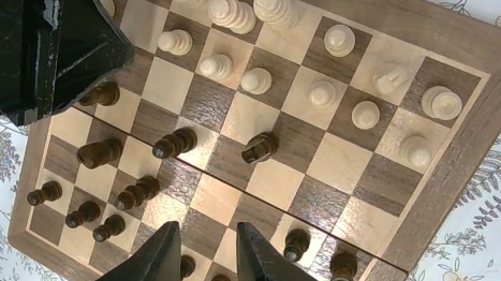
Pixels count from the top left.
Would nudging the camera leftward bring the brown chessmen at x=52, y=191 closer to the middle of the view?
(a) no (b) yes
b

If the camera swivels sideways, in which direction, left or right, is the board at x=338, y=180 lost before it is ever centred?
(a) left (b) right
a

